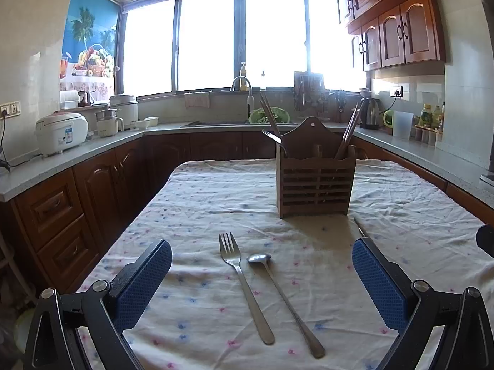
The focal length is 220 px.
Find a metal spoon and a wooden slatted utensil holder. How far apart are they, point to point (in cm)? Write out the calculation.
Metal spoon: pixel (317, 350), depth ≈ 15.9 cm
Wooden slatted utensil holder: pixel (315, 184), depth ≈ 39.5 cm
Gap across the image ≈ 16.1 cm
Depth gap = 39.5 − 15.9 = 23.6 cm
Straight-line distance = √(gap across the image² + depth gap²) = √(16.1² + 23.6²) = 28.6 cm
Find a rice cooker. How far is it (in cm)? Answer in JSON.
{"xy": [124, 102], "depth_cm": 149.7}
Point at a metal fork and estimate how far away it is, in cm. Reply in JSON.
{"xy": [229, 248], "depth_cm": 31.7}
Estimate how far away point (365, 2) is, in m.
1.06
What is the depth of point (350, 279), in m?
0.25
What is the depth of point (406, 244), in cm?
30.4
